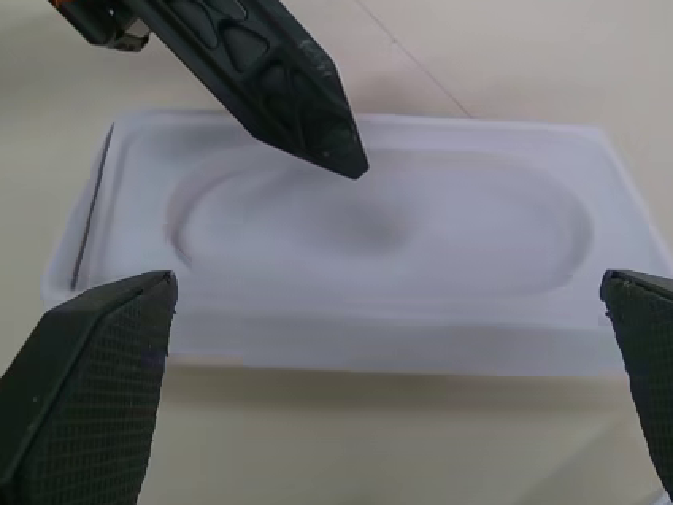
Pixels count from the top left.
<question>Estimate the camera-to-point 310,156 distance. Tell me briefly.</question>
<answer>The depth is 17.8 centimeters.</answer>
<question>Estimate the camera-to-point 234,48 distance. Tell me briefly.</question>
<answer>The depth is 16.3 centimeters.</answer>
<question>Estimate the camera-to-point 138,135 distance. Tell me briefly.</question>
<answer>The depth is 19.0 centimeters.</answer>
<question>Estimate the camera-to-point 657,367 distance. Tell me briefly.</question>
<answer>The depth is 8.5 centimeters.</answer>
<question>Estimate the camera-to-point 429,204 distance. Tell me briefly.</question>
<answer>The depth is 18.4 centimeters.</answer>
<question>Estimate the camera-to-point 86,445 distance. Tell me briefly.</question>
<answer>The depth is 6.6 centimeters.</answer>
